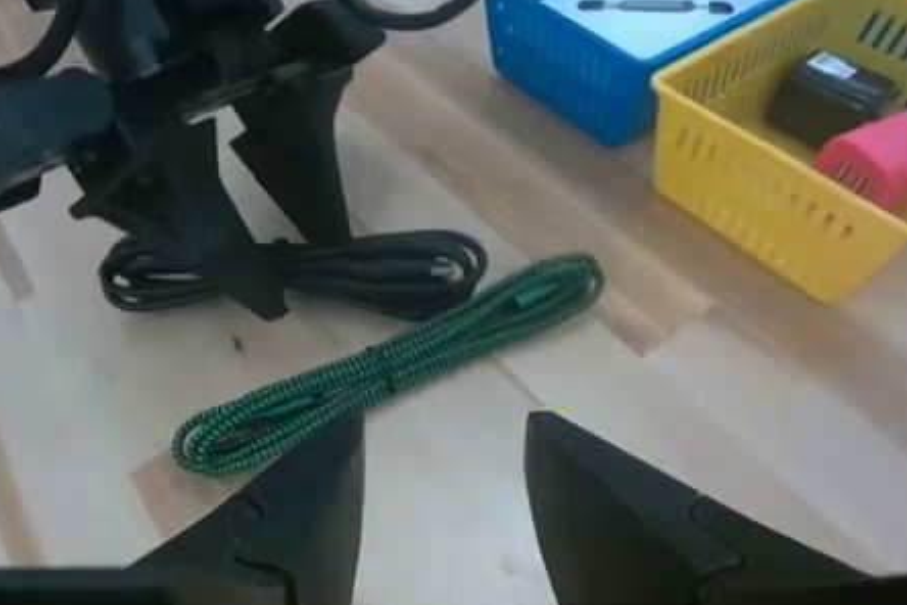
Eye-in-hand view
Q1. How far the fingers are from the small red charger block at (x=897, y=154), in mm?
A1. 273 mm

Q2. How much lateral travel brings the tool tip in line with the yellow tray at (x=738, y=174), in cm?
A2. right 12.7 cm

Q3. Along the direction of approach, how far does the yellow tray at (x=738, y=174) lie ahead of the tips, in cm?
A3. 16.6 cm

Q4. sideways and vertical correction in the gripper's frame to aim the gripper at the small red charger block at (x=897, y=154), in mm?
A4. right 201 mm / up 25 mm

